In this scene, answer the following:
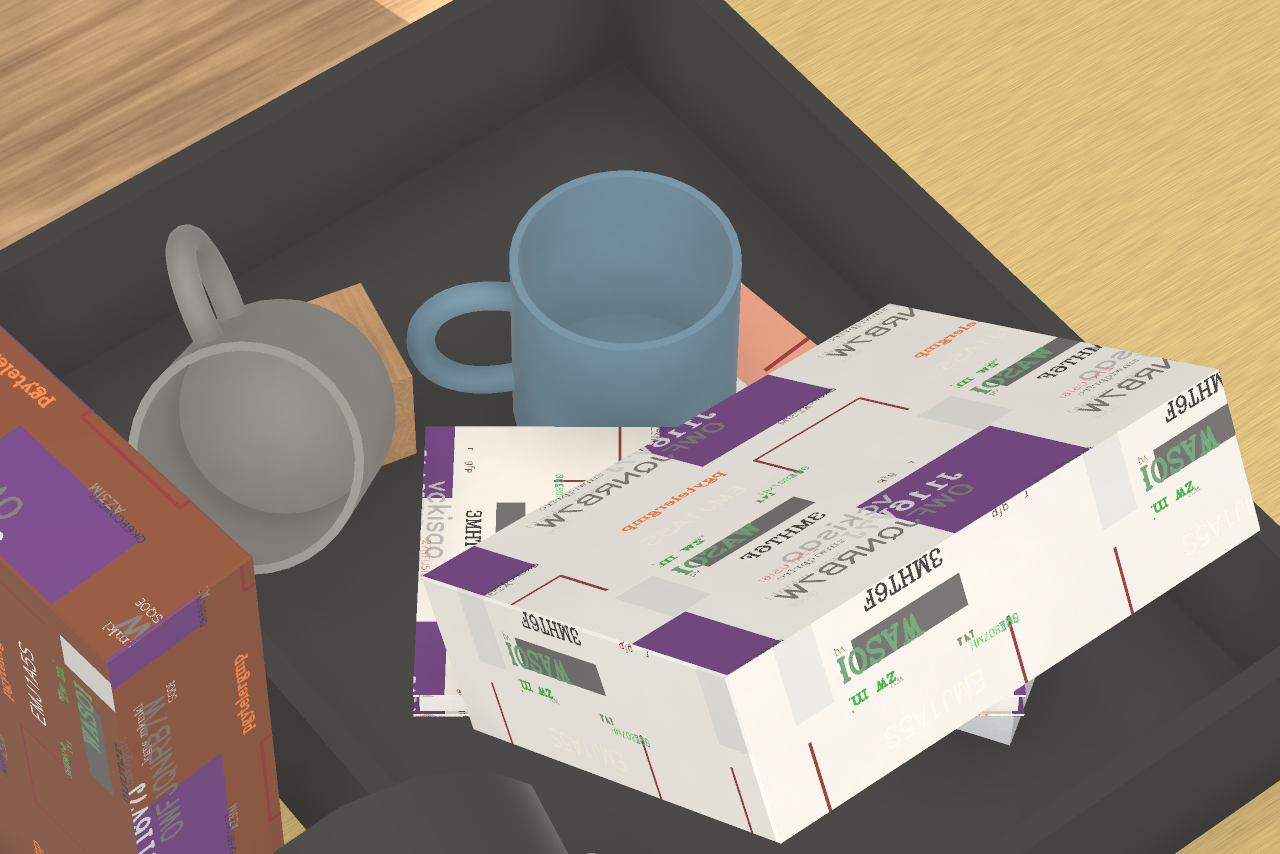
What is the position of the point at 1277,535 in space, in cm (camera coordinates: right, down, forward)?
(21.1, 3.6, 140.8)

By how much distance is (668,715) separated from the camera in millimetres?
1255

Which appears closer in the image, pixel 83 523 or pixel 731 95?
pixel 83 523

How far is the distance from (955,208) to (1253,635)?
22.9 cm

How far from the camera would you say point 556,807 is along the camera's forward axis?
4.681 ft

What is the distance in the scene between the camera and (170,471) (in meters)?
1.434

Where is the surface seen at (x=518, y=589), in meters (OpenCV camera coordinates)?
(-0.037, 0.050, 1.314)

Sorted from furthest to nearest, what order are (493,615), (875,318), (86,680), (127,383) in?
(127,383) → (875,318) → (493,615) → (86,680)

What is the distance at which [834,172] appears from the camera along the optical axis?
1528mm

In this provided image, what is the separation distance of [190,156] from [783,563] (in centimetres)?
33.4

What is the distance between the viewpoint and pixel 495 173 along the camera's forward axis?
1594 millimetres

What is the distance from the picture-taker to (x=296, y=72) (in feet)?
7.978

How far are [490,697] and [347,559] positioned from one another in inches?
6.23

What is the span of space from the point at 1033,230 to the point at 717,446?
0.845 ft

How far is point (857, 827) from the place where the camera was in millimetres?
1423

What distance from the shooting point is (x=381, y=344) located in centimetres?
148.7

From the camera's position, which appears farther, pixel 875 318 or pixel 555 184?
pixel 555 184
